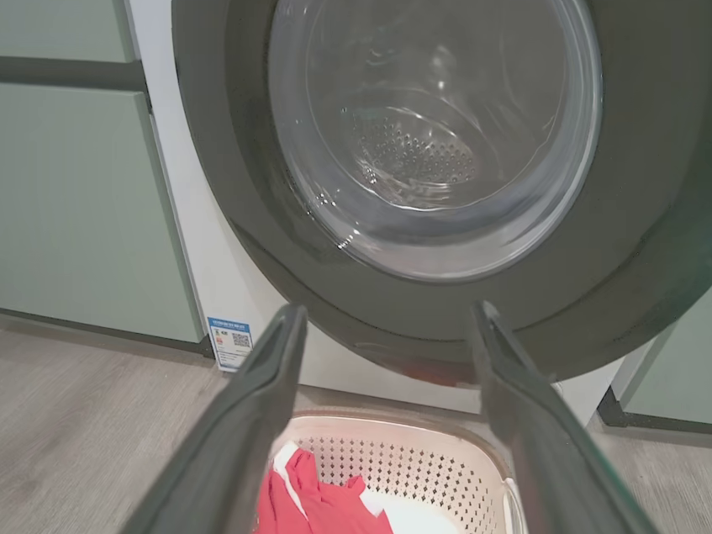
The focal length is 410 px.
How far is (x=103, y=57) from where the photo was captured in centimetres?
45.4

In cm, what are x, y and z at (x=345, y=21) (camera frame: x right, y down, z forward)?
(-1.0, -23.3, 39.2)

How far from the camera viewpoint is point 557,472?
60 mm

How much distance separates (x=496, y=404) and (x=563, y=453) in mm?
19

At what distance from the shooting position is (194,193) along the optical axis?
0.52 metres

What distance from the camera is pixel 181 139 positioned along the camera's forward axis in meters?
0.48

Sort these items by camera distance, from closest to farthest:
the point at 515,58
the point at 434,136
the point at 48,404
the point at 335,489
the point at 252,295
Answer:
the point at 515,58 < the point at 434,136 < the point at 335,489 < the point at 252,295 < the point at 48,404

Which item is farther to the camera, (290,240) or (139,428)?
(139,428)

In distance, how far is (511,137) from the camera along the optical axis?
1.337ft

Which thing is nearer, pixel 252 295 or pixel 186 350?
pixel 252 295

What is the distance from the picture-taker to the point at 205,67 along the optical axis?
0.40 m

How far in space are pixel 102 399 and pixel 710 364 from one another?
3.025 feet

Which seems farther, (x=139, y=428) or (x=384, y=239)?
(x=139, y=428)

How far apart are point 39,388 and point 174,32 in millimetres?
669

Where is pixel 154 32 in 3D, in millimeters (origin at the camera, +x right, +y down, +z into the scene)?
(-199, -232, 422)

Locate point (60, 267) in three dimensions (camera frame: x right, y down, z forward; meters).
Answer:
(-0.450, 0.001, 0.673)

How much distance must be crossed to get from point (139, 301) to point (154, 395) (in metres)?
0.17

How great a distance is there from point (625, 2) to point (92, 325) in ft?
2.88

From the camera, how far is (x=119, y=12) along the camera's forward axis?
16.63 inches

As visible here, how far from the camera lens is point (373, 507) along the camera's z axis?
0.53 metres

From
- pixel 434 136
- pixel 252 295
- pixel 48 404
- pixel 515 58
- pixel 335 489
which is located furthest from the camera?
pixel 48 404

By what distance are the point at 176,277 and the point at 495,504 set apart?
1.669ft

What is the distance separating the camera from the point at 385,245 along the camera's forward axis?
0.49m
